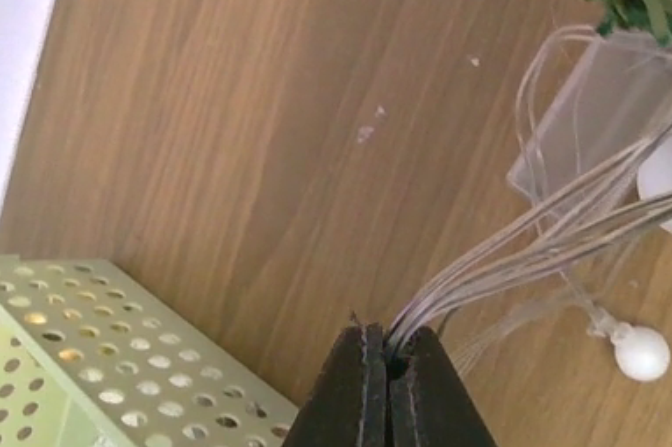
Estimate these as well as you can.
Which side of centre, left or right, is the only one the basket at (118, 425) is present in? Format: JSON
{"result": "left"}
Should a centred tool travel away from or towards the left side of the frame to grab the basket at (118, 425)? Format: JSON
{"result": "towards"}
